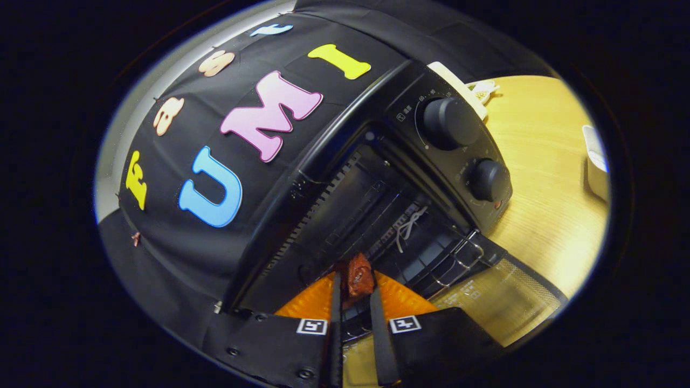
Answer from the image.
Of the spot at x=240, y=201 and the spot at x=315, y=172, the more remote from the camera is the spot at x=240, y=201.
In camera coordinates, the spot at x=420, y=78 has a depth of 7.7 centimeters.
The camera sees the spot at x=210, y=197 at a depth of 56.7 centimeters.
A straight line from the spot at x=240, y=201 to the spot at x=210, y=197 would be 15.5 centimeters long.
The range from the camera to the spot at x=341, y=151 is 8.4 centimeters.
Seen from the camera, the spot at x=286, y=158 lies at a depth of 60.8 centimeters.
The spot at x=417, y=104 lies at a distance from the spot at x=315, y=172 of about 7.4 centimeters.
